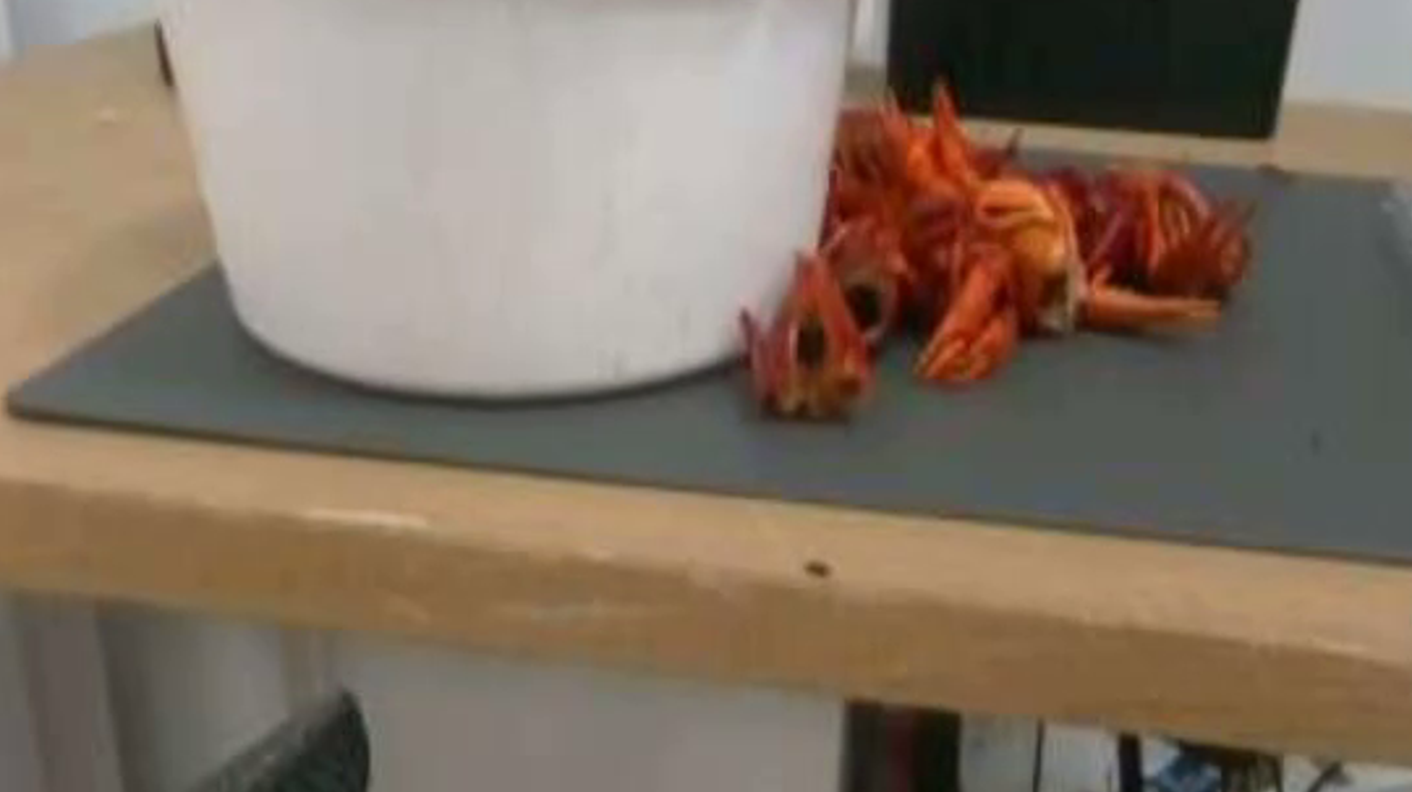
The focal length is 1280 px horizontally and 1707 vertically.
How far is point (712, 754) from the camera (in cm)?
110.1
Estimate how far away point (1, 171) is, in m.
0.541
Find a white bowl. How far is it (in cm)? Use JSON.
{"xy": [516, 126], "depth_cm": 31.1}
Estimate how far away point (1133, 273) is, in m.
0.464
